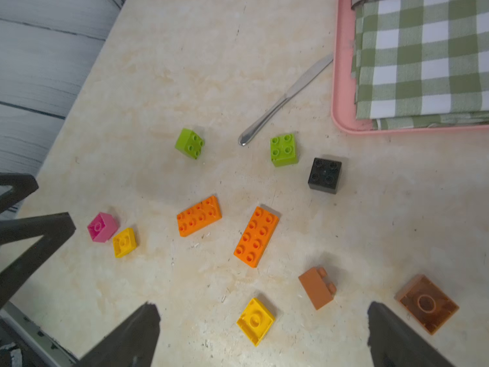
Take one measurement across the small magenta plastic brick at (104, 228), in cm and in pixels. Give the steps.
Actual size ~ 4.2 cm
Edge pixels: (93, 219), (112, 236)
Apparent size = sqrt((112 - 93)**2 + (236 - 219)**2) = 25 px
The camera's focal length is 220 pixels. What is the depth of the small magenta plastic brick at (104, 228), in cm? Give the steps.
Distance from the camera = focal length * actual size / apparent size = 220 * 4.2 / 25 = 37.0 cm
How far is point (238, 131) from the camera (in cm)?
33.2
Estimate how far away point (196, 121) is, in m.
0.366
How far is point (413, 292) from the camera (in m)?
0.189
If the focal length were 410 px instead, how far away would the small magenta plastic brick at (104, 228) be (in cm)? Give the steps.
Distance from the camera = focal length * actual size / apparent size = 410 * 4.2 / 25 = 68.9 cm
